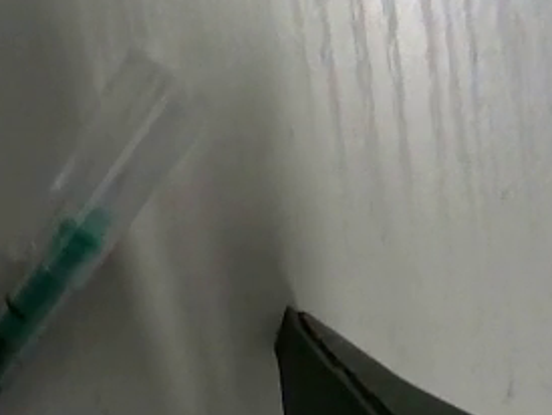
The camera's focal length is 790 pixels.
Estimate depth: the surface at (107,274).
5.6 in
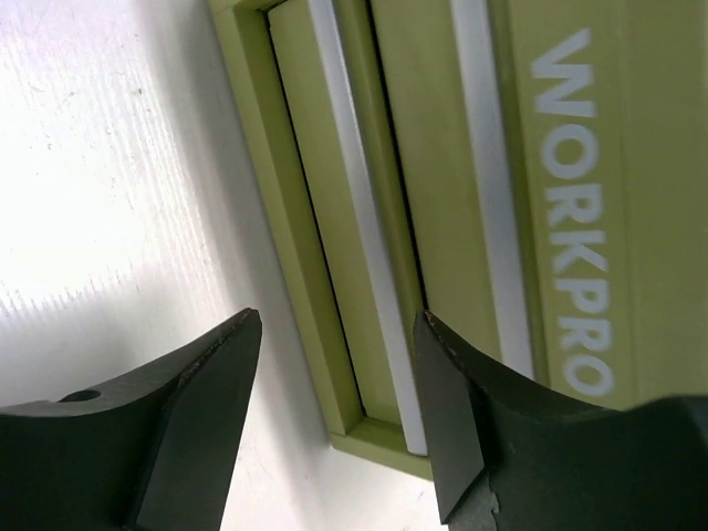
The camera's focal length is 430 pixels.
Estimate depth: the surface at (270,474).
9.8 in
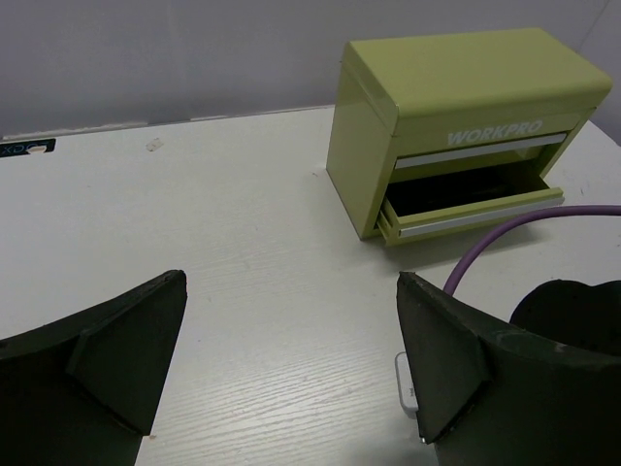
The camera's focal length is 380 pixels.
Estimate depth: the surface at (96,399).
3.4 in
